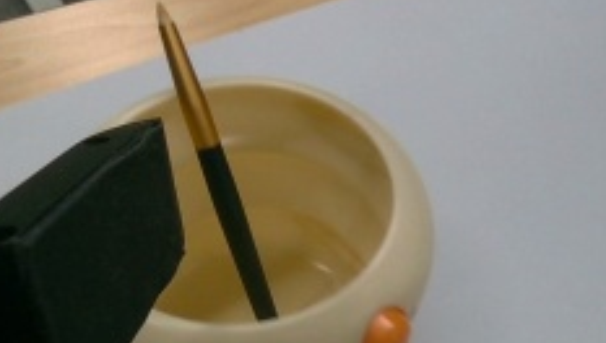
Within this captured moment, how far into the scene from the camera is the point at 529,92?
0.328m

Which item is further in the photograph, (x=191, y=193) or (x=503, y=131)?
(x=503, y=131)

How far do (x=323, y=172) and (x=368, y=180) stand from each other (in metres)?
0.025

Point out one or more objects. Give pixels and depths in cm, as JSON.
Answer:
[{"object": "black pen", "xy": [230, 203], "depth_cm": 17.0}, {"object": "cream pot", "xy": [282, 320], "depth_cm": 12.4}]

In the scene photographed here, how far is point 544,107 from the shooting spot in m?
0.319

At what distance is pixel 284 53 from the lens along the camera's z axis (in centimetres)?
34.2

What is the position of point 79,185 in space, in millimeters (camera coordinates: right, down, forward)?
(-27, 2, 75)

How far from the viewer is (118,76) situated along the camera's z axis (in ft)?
1.062

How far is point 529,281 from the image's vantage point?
24.2cm

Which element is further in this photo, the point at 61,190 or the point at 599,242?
the point at 599,242

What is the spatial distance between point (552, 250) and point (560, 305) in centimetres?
2.9

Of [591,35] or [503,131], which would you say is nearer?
[503,131]

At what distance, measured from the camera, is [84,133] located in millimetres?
295

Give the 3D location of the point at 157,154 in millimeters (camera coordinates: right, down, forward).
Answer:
(-22, -2, 91)

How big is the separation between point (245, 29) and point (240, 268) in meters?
0.214

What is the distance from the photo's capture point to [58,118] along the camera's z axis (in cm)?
30.1

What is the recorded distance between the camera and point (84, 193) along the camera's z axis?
0.074 metres
